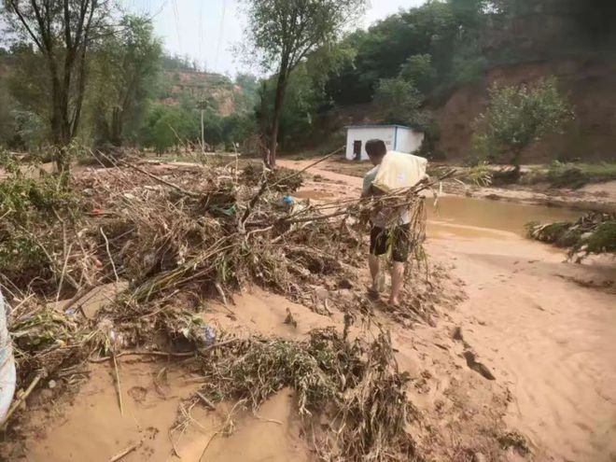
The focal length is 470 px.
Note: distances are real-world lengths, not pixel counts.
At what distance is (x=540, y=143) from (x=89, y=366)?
30.1 metres

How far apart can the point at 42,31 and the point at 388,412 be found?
42.6 ft

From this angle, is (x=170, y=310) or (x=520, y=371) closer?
(x=170, y=310)

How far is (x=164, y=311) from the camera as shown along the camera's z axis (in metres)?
3.13

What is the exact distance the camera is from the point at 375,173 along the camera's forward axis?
437 cm

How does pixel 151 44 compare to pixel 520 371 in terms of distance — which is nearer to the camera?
pixel 520 371

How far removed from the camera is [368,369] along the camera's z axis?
2.95m

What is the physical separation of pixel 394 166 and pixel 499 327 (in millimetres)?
1951

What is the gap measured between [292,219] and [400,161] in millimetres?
1167

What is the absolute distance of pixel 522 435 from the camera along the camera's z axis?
10.1ft

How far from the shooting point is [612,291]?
5809mm

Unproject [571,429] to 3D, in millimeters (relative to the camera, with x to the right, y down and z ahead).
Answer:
(1793, 1352, 3193)

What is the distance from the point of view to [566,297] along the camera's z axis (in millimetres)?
5570

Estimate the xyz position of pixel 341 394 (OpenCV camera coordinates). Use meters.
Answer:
(0.20, 0.97, 2.80)

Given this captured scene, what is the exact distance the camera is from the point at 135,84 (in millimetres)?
32375

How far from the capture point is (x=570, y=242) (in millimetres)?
8445

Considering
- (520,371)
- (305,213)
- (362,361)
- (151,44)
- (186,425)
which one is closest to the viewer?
(186,425)

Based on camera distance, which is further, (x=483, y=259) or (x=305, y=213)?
(x=483, y=259)

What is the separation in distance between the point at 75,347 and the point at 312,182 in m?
16.2

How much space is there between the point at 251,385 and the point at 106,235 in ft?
7.95

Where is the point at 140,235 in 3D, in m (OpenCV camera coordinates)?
(-1.39, 0.04, 3.89)

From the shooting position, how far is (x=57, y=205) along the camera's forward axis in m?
4.04

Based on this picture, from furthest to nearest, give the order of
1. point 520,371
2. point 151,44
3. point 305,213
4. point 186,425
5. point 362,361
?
point 151,44, point 305,213, point 520,371, point 362,361, point 186,425
